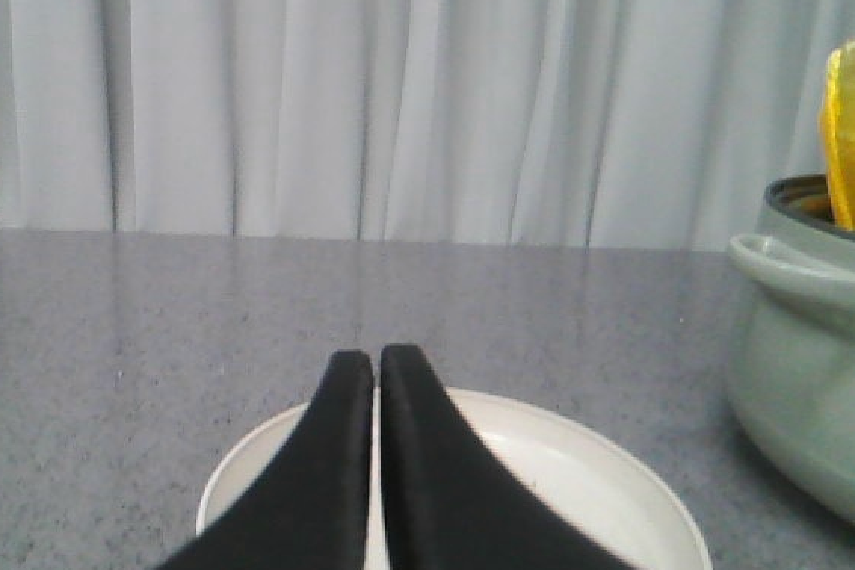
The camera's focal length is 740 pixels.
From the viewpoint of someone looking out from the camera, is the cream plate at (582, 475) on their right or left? Right.
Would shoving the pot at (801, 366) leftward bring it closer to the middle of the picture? Yes.
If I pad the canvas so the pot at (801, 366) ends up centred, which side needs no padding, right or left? Left.
